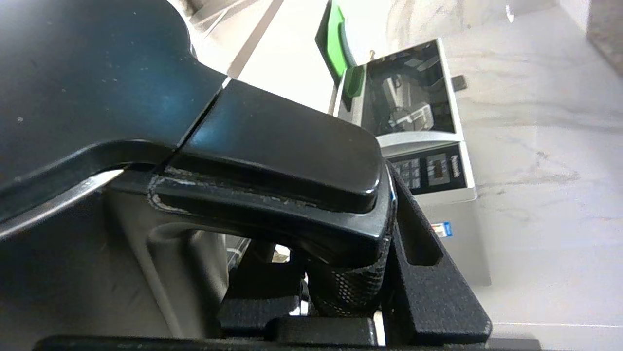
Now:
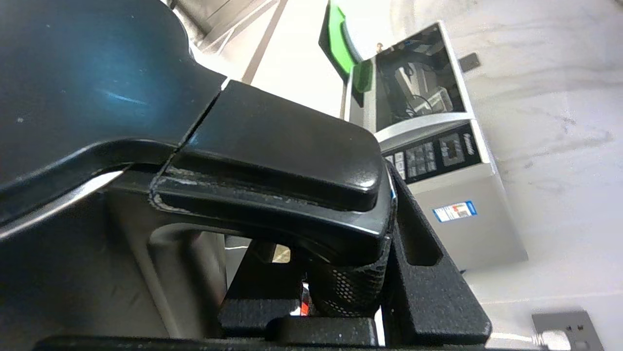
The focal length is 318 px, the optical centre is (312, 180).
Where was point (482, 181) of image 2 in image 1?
[464, 204]
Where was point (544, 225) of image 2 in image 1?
[509, 252]
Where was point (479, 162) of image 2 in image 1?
[463, 185]
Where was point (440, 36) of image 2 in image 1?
[437, 53]
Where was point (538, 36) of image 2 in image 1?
[522, 69]
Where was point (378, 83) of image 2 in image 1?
[366, 90]
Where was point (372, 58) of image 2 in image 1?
[364, 65]
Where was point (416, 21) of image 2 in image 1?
[411, 35]
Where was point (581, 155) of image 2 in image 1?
[550, 189]
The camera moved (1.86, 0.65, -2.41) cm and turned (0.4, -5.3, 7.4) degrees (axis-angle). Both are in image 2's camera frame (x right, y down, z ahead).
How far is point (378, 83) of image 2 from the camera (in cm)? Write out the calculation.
Same point in image 1: (366, 90)
Lens distortion: small
Without the rotation = (366, 90) rotated by (-0.4, 5.3, -7.4) degrees = (384, 83)
Parallax in x = 384 - 378 = 6 px, too small to triangulate
Depth by eye ≈ 79.5 cm
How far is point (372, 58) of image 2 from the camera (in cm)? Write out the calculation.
Same point in image 1: (364, 65)
Lens distortion: small
Without the rotation = (364, 65) rotated by (-0.4, 5.3, -7.4) degrees = (379, 58)
Parallax in x = 379 - 372 = 7 px, too small to triangulate
Depth by eye ≈ 89.3 cm
